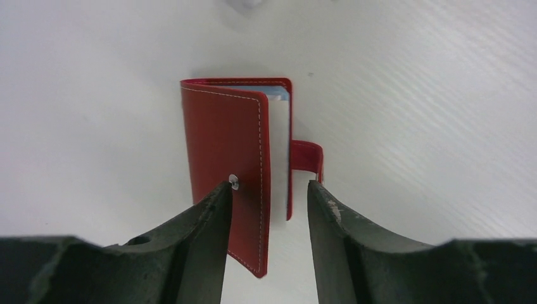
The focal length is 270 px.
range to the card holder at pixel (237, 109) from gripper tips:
0.045 metres
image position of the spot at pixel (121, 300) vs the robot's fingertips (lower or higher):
lower
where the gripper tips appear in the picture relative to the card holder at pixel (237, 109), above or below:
below
